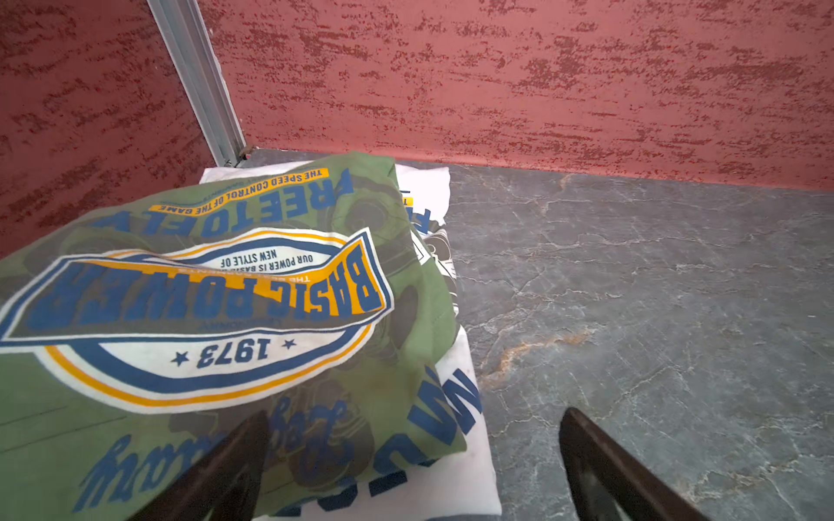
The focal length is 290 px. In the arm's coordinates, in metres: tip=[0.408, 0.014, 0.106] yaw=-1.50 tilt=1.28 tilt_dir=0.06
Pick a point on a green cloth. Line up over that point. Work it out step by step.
Green cloth: at (212, 302)
Going straight down, the gripper lands at: (403, 484)
Gap right in the picture ≈ -0.110 m
Gap up in the picture ≈ 0.071 m
Picture right, in the arm's axes = (cos(yaw), sin(yaw)) = (cos(-1.50), sin(-1.50)) = (0.071, -0.997)
Picture up, in the arm's axes = (-sin(yaw), cos(yaw)) = (0.997, 0.071)
Move = gap right × picture right + gap up × picture up = -0.110 × (0.071, -0.997) + 0.071 × (0.997, 0.071) = (0.063, 0.115) m
Goal = tip + move = (0.408, 0.014) + (0.063, 0.115) = (0.471, 0.129) m
Distance to move = √(0.063² + 0.115²) = 0.131 m
Lined up already (within 0.02 m)? 0.131 ≥ 0.02, so no
